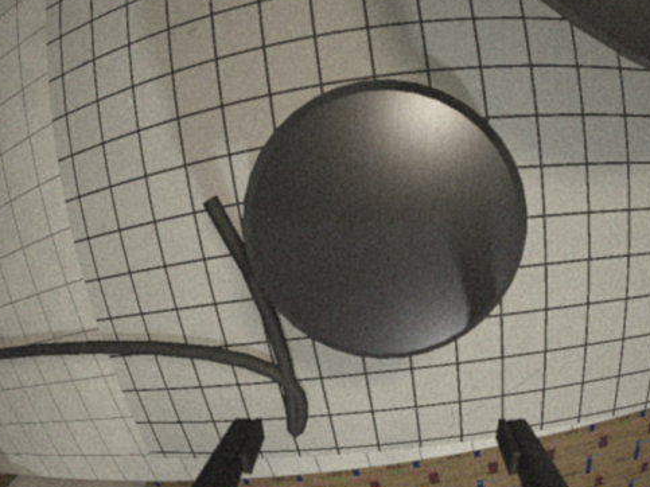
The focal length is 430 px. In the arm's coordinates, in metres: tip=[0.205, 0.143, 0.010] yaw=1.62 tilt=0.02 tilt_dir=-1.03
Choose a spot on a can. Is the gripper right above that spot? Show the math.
Can: at (385, 218)
Spot straight below the gripper: (383, 343)
Error right in the image ≈ 0.001 m
Error up in the image ≈ 0.054 m
Image right, in the arm's axes = (cos(yaw), sin(yaw)) = (cos(1.62), sin(1.62)) = (-0.049, 0.999)
Image up, in the arm's axes = (-sin(yaw), cos(yaw)) = (-0.999, -0.049)
Move = error right × image right + error up × image up = 0.001 × (-0.049, 0.999) + 0.054 × (-0.999, -0.049) = (-0.054, -0.002) m
Target = tip + move = (0.205, 0.143) + (-0.054, -0.002) = (0.151, 0.141) m
Distance to move = √((-0.054)² + (-0.002)²) = 0.054 m
Lined up (within 0.02 m)? 0.054 ≥ 0.02, so no
